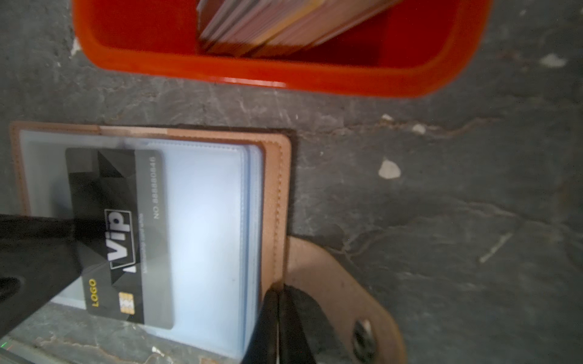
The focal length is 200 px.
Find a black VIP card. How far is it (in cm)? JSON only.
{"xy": [116, 178], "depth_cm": 9.6}
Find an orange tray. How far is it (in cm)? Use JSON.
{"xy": [365, 55], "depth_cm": 7.5}
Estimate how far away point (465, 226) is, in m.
0.076
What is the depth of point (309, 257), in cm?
8.9
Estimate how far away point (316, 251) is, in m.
0.089
